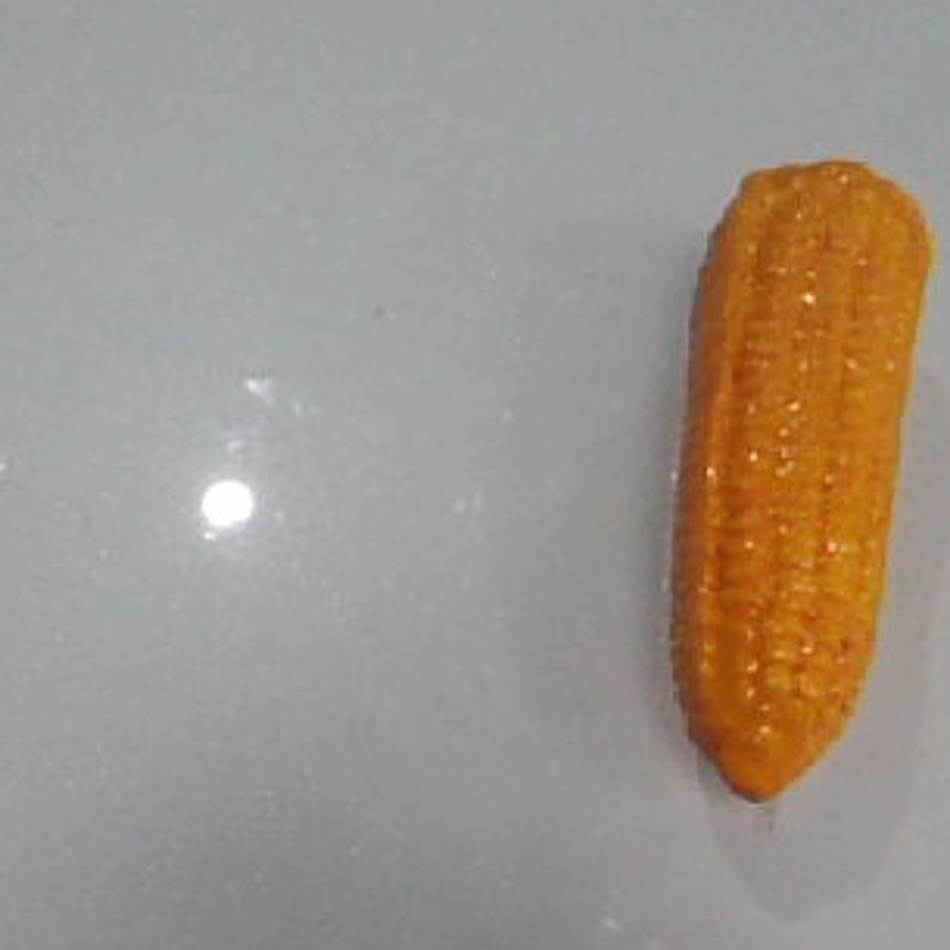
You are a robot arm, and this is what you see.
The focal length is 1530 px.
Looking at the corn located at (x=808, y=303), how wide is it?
1.6 inches.
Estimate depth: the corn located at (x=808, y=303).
11.8 inches.
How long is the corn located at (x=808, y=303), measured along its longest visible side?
5.1 inches.
